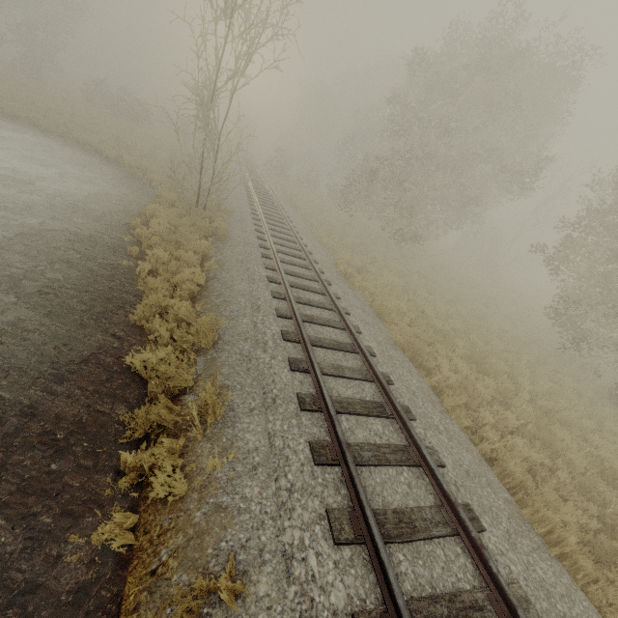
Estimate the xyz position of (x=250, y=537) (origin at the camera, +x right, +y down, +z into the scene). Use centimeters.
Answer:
(-66, 258, 350)

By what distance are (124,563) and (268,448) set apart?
6.55ft

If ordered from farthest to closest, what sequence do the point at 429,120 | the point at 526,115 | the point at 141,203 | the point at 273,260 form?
the point at 526,115
the point at 429,120
the point at 141,203
the point at 273,260

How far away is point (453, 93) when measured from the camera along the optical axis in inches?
706

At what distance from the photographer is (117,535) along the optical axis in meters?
3.47

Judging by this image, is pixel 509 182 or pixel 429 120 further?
pixel 509 182

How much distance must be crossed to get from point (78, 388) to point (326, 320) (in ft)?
18.2

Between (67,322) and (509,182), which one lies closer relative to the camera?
(67,322)

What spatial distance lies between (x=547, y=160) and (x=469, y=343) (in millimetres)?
13331

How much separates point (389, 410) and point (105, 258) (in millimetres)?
8344

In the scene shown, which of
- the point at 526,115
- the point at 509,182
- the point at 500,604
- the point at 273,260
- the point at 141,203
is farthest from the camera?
the point at 526,115

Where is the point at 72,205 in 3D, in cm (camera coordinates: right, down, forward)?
(-825, -363, 1080)

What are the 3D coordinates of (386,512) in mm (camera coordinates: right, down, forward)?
(1045, 2731, 4152)

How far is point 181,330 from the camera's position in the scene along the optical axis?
6.33 meters

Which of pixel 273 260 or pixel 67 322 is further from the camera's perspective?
pixel 273 260

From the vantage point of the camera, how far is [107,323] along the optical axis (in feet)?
21.1

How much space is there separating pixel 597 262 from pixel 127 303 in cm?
1834

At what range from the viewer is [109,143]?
19.9 metres

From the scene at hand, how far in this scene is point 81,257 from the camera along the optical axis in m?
8.17

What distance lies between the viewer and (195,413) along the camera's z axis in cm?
433

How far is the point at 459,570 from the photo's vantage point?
153 inches

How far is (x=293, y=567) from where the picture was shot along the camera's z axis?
3.37 m
